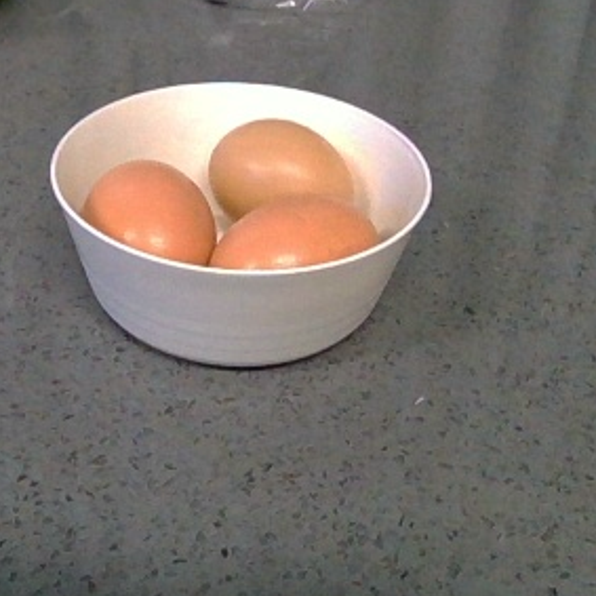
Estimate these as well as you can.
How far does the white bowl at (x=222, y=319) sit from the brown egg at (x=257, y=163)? about 72 mm
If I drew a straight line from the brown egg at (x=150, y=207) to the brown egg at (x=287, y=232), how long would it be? about 43 mm
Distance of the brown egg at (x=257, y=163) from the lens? about 287 mm
